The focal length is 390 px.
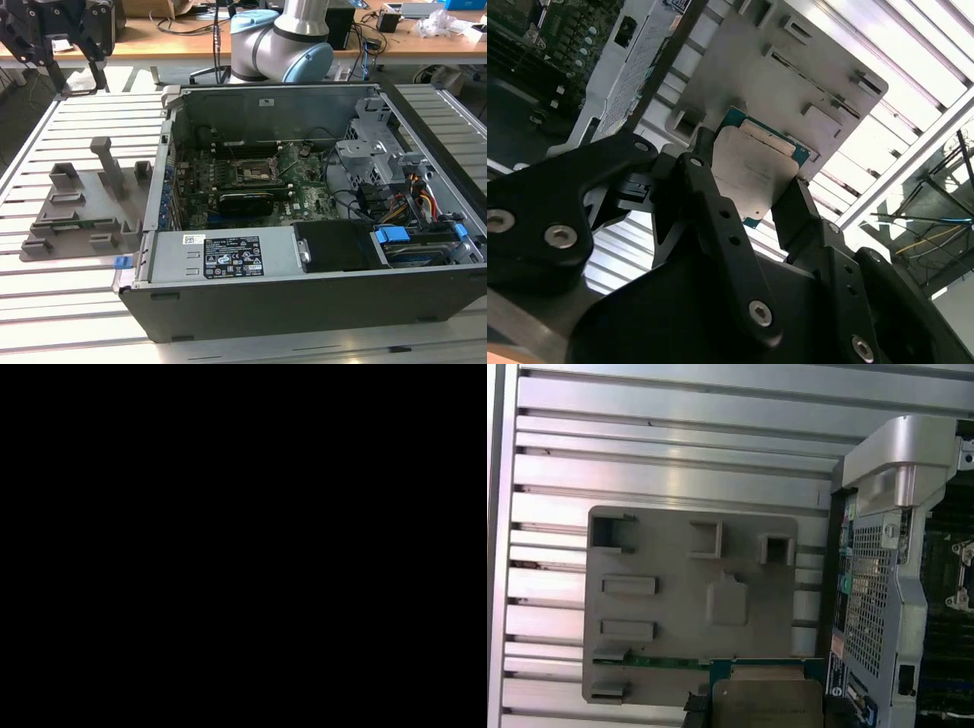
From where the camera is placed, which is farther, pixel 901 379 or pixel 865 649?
pixel 901 379

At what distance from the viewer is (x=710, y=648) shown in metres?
0.40

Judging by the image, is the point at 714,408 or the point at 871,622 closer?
the point at 871,622

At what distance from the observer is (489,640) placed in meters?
0.41

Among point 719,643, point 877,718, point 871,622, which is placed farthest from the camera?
point 719,643

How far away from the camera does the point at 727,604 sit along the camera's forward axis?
0.26m

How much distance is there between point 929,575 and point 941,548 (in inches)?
1.14

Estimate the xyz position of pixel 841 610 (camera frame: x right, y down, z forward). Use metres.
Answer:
(0.108, 0.063, 0.366)

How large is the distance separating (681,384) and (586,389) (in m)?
0.10

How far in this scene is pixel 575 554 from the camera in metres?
0.41

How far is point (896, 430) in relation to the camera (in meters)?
0.24

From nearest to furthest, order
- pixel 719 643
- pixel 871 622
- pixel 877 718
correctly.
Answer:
pixel 877 718 → pixel 871 622 → pixel 719 643

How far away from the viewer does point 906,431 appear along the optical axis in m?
0.24

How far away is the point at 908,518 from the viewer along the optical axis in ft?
0.83

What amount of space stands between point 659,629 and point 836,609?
183 millimetres

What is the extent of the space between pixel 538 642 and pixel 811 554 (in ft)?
1.00

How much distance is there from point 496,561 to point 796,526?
31.6cm

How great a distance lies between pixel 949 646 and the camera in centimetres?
38.7

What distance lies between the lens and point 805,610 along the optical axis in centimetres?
40.7

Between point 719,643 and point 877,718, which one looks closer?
point 877,718

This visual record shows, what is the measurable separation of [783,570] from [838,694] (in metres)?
0.14

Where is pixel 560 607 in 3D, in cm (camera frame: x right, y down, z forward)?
(-18.0, 6.6, 40.9)

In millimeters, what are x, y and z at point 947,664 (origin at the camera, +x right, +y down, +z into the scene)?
(228, 124, 387)
